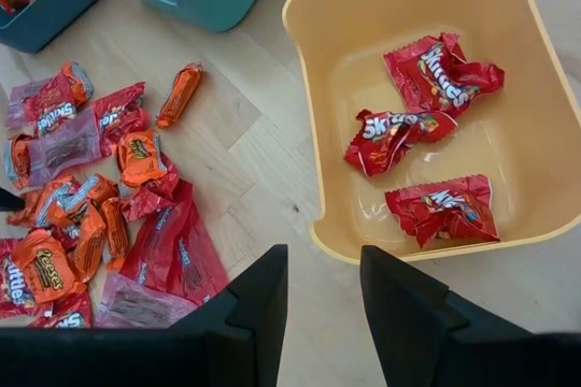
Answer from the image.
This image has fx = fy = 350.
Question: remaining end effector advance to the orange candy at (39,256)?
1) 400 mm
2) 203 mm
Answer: 2) 203 mm

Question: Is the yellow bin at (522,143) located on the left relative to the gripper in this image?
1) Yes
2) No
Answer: 2) No

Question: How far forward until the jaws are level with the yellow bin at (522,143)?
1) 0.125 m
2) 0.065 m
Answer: 1) 0.125 m

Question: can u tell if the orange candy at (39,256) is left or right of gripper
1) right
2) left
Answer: 2) left

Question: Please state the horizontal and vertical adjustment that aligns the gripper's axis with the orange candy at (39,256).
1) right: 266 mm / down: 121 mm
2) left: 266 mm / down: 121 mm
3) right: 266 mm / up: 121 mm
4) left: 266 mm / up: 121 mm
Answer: 2) left: 266 mm / down: 121 mm

